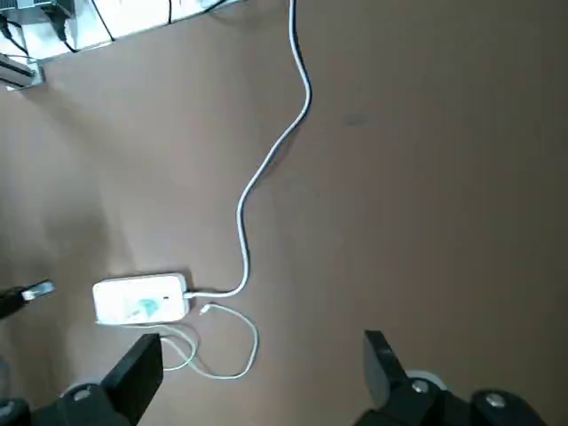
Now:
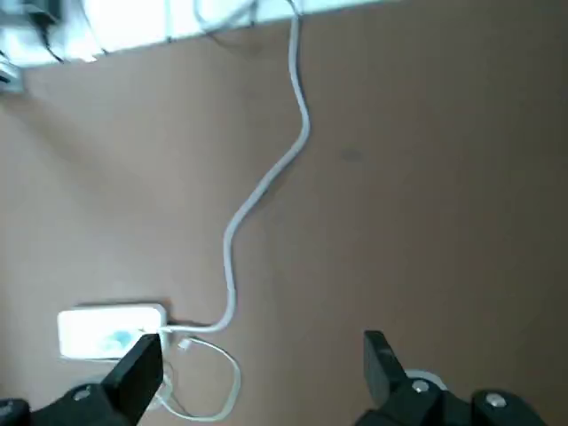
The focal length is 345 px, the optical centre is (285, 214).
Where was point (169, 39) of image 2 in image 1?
[169, 20]
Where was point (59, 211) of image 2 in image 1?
[84, 192]
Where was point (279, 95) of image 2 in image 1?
[280, 66]
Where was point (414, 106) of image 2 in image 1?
[416, 65]
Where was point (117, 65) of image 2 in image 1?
[126, 50]
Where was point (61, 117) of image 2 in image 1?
[80, 104]
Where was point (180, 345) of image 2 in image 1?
[202, 310]
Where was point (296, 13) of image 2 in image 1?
out of view
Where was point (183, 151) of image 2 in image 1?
[192, 128]
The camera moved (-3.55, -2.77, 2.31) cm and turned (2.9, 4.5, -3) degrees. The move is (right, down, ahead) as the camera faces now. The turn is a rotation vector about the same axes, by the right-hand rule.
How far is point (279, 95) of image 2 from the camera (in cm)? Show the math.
In image 1: (280, 66)
Lens distortion: small
Corrected for the turn = (280, 66) rotated by (-2.9, -4.5, 3) degrees = (260, 85)
Disparity in x = 260 - 279 = -19 px
Pixels from centre = 260 - 285 = -25 px
Depth = (focal length * move right - pixels from centre * move ahead) / disparity = (345 * (-3.55) - (-25) * 2.31) / (-19) = (-1224.75 - (-57.75)) / (-19) = -1167 / (-19) = 61.4 cm
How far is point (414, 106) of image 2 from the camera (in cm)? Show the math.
In image 1: (416, 65)
Lens distortion: small
Corrected for the turn = (416, 65) rotated by (-2.9, -4.5, 3) degrees = (390, 95)
Disparity in x = 390 - 414 = -24 px
Pixels from centre = 390 - 285 = 105 px
Depth = (focal length * move right - pixels from centre * move ahead) / disparity = (345 * (-3.55) - 105 * 2.31) / (-24) = (-1224.75 - 242.55) / (-24) = -1467.3 / (-24) = 61.1 cm
